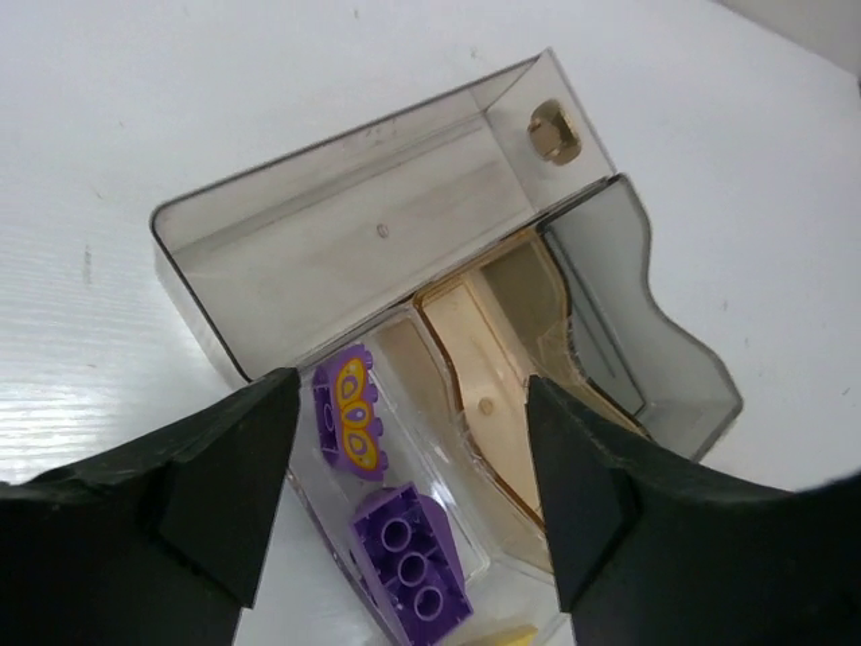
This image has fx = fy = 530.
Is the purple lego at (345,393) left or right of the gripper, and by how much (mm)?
Left by 33mm.
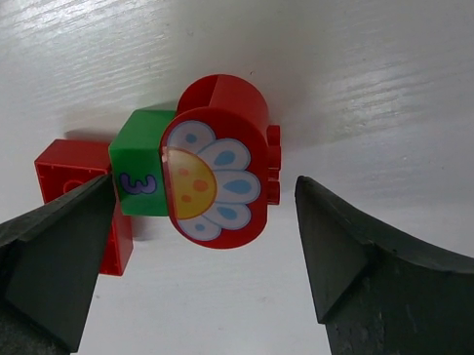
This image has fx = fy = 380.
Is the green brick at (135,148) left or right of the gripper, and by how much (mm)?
Left by 24mm.
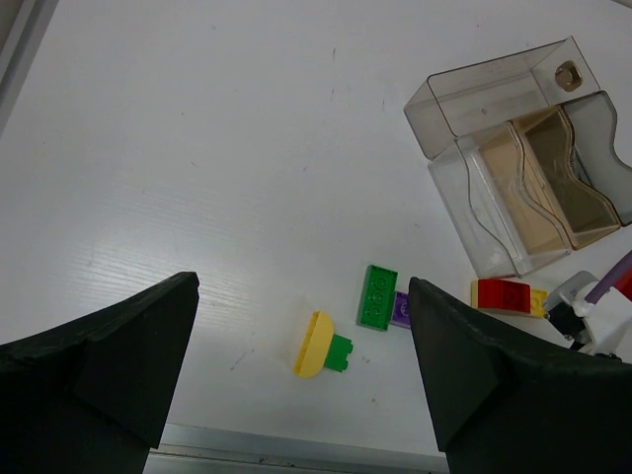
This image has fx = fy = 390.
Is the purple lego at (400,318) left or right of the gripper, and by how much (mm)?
Right by 92mm.
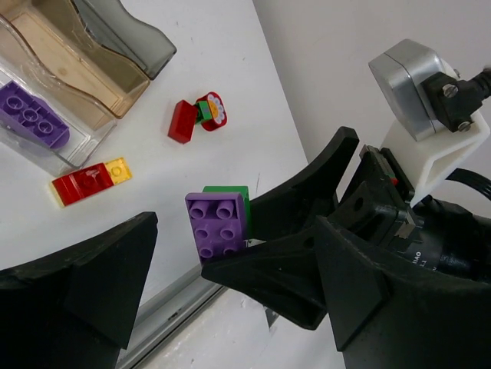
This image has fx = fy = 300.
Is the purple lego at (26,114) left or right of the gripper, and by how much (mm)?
Left by 215mm.
